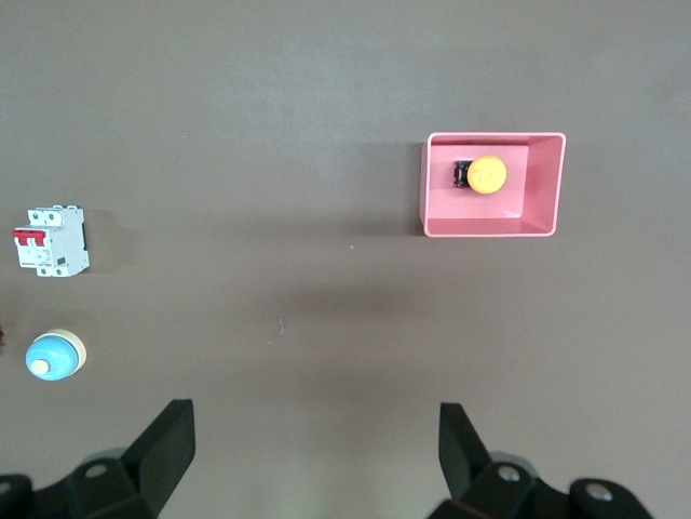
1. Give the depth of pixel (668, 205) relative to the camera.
From the lens, pixel (668, 205) is about 52.3 cm away.
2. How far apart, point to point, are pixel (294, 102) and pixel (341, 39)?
The direct distance between pixel (294, 102) and pixel (341, 39) works out to 8.7 cm.
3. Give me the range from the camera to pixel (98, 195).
Pixel (98, 195) sits 50.4 cm from the camera.
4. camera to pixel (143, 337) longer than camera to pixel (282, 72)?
yes
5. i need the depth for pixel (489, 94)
Relative to the camera, pixel (489, 94) sits at a depth of 48.5 cm.
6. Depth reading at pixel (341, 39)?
Seen from the camera, pixel (341, 39) lies at a depth of 46.7 cm.
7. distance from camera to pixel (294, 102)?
Along the camera's viewing axis, pixel (294, 102) is 48.3 cm out.
